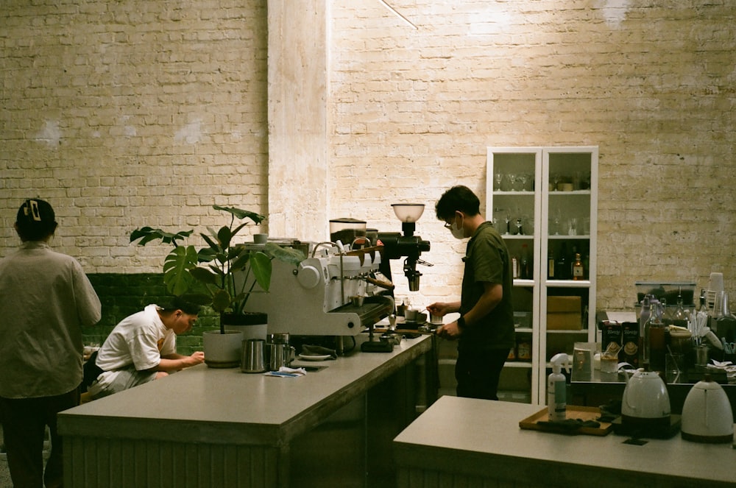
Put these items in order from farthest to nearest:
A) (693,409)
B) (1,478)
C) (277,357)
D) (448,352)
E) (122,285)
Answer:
(122,285) → (448,352) → (1,478) → (277,357) → (693,409)

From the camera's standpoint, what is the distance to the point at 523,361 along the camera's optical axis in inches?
219

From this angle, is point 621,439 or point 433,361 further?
point 433,361

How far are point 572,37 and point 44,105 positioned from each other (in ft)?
15.3

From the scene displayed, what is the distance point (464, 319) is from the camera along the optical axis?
4.06 meters

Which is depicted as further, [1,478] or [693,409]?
[1,478]

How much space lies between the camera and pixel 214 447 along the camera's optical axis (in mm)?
2352

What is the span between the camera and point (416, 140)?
20.0 feet

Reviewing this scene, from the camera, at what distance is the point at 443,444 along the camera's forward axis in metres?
2.12

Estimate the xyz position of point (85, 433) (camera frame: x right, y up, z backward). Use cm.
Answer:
(-95, -64, -243)

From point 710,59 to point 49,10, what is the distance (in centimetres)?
569

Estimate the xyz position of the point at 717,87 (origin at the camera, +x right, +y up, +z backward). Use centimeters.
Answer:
(275, 123, -568)

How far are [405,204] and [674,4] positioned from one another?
2.67 metres

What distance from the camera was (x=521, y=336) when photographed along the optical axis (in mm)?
5578

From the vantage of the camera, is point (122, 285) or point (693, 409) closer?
point (693, 409)

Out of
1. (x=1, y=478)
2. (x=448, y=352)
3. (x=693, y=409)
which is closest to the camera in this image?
(x=693, y=409)

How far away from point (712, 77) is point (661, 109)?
446 millimetres

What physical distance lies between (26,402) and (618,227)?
444cm

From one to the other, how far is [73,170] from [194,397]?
448 cm

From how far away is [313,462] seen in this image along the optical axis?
3023 millimetres

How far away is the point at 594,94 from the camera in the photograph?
19.2 ft

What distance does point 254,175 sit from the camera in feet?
20.6

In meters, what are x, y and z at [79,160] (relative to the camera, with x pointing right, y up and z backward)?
(-2.61, 0.76, -6.53)
